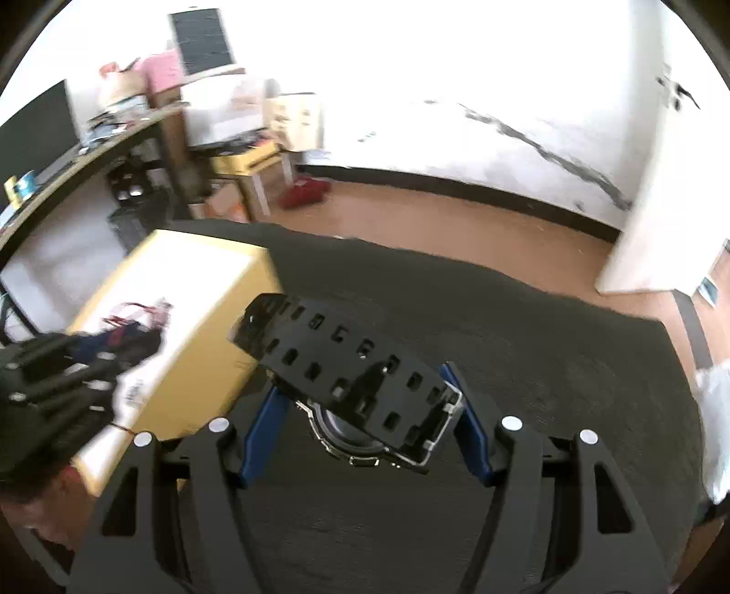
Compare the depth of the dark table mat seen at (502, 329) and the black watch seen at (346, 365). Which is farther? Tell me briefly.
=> The farther one is the dark table mat.
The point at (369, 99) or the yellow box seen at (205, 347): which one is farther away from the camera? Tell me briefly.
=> It's the point at (369, 99).
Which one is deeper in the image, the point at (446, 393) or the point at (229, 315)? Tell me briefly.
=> I think the point at (229, 315).
